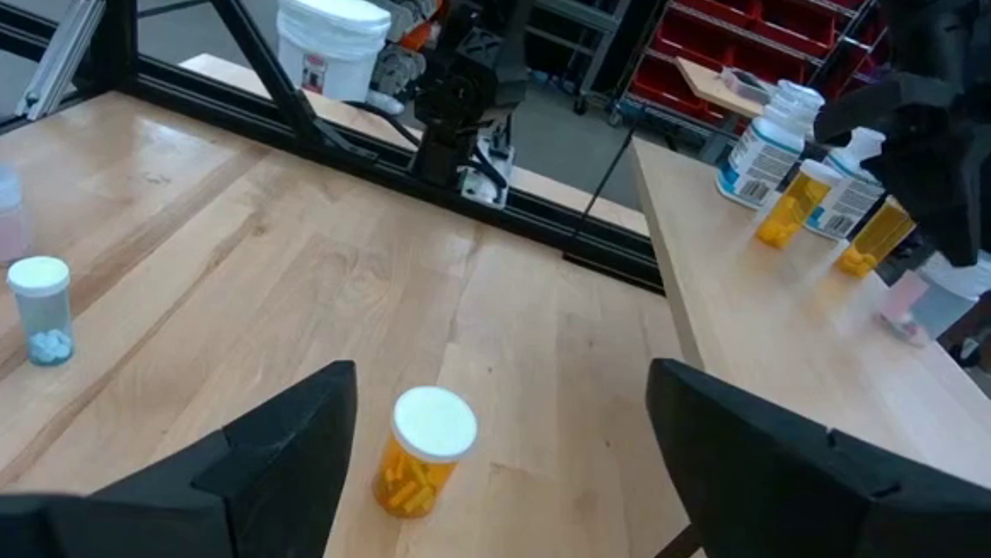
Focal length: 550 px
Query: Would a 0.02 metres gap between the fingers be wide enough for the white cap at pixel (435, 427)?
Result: No
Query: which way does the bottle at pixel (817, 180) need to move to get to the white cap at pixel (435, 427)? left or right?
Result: Left
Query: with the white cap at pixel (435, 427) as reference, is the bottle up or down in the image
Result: Up
